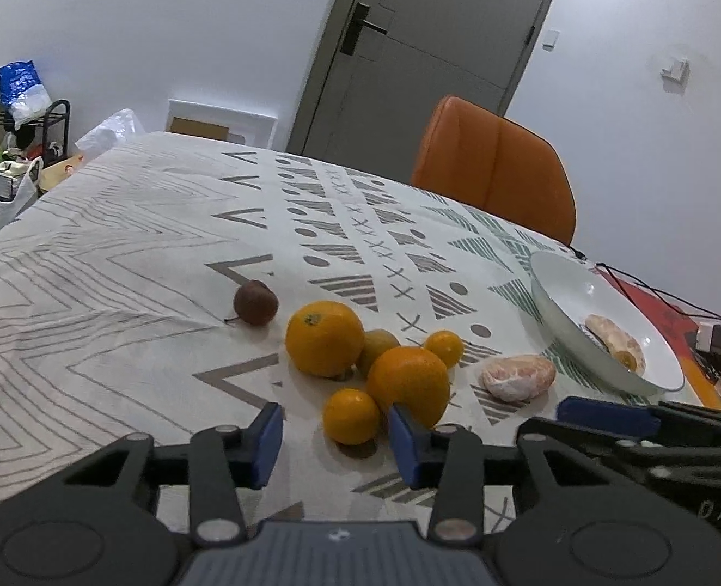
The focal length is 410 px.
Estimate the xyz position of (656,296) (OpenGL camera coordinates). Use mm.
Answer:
(642, 3, -705)

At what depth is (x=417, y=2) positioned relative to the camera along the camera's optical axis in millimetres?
1340

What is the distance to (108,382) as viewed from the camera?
0.148 metres

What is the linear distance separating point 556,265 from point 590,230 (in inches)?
37.99

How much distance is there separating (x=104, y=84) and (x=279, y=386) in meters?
1.733

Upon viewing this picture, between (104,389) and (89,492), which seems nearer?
(89,492)

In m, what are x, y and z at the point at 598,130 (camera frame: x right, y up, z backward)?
(0.829, 0.570, -1.151)

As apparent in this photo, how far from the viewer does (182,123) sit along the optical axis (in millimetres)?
1417

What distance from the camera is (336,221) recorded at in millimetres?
363

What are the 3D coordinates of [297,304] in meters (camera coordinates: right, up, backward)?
(-0.038, -0.007, -0.242)

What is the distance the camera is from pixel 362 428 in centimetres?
16.4

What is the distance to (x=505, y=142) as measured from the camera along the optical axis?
2.765ft

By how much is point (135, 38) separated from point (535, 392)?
176.1 centimetres

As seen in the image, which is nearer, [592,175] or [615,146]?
[615,146]

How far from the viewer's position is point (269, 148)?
5.171 ft

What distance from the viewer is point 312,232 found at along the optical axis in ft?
1.063

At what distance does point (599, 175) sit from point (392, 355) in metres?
1.321

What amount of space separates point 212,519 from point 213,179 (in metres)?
0.353

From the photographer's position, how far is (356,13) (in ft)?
4.374

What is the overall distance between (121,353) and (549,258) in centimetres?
39.3

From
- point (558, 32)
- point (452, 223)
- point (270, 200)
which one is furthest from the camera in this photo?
point (558, 32)

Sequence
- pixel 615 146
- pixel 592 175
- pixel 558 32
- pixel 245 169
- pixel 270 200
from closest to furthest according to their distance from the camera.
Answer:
pixel 270 200 → pixel 245 169 → pixel 615 146 → pixel 592 175 → pixel 558 32

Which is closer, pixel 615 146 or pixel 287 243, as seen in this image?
pixel 287 243
